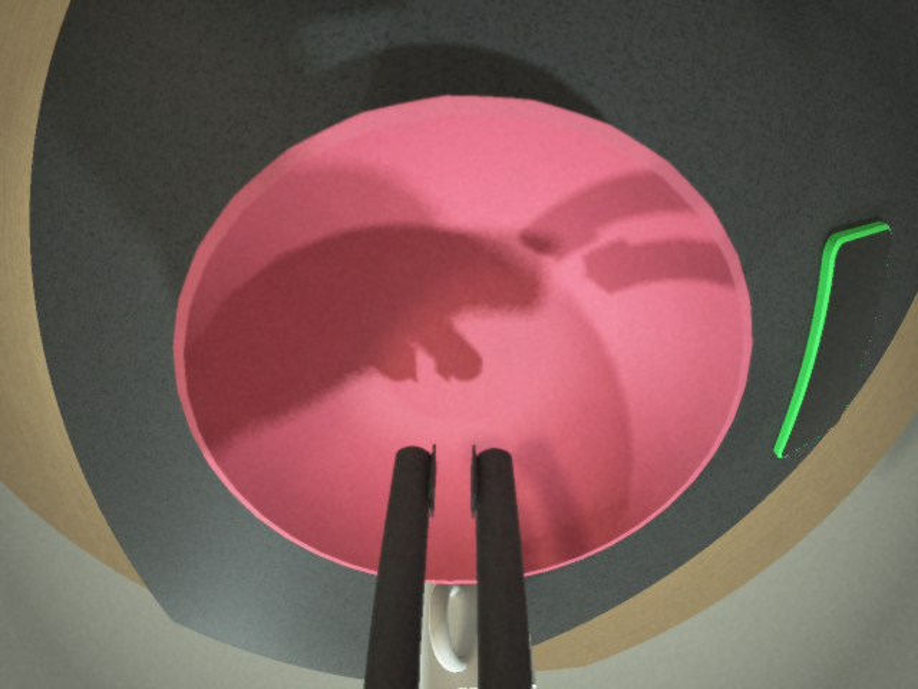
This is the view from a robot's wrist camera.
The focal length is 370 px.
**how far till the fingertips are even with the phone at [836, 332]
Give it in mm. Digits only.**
38

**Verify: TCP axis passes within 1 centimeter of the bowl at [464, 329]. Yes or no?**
No.

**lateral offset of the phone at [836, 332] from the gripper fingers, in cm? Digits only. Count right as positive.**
19.6

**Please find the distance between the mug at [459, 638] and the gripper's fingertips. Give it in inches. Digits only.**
5.8

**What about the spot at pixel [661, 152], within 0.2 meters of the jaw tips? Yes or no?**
Yes.

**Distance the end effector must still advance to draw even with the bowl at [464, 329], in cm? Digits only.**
3.3

